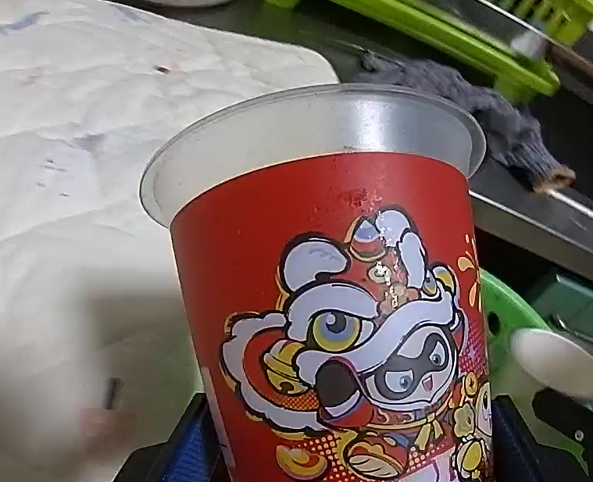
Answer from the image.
Between the point at (45, 58) and the point at (190, 19), which is further from where the shot was taken?
Answer: The point at (190, 19) is further away.
Let me know whether the point at (551, 75) is farther from the camera than 20cm.
Answer: Yep.
Pick the farther one: the point at (329, 251) or the point at (231, 80).
Answer: The point at (231, 80).
Using depth, how far is the point at (45, 58) from the point at (190, 19) (centimeters)? No need to be exact.
Answer: Just about 17cm.
Let me know the depth of the point at (291, 193). I need it in centimeters. No need to be exact.
Answer: It's roughly 9cm from the lens.
